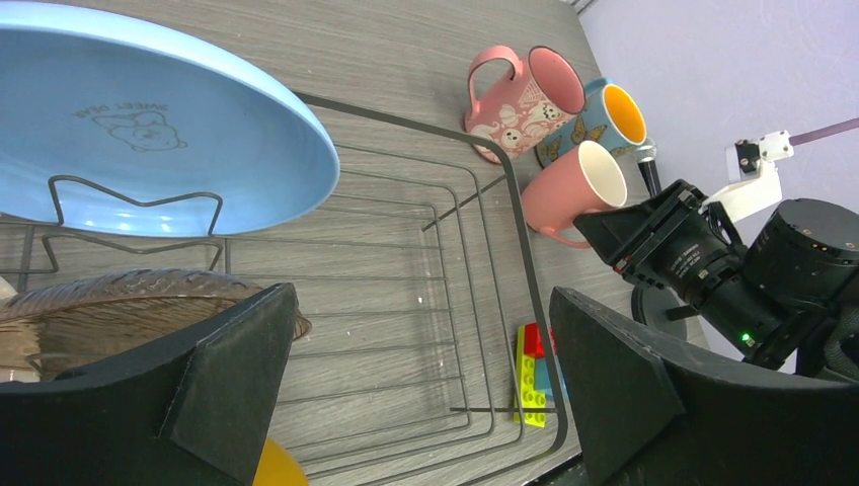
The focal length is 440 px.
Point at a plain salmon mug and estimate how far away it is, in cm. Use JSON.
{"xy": [579, 186], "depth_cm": 45.9}
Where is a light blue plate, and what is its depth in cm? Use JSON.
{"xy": [138, 111], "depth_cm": 21.6}
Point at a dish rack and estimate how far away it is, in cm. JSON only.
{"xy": [398, 389], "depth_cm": 37.4}
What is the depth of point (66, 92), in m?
0.20
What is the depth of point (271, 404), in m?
0.13
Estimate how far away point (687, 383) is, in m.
0.07
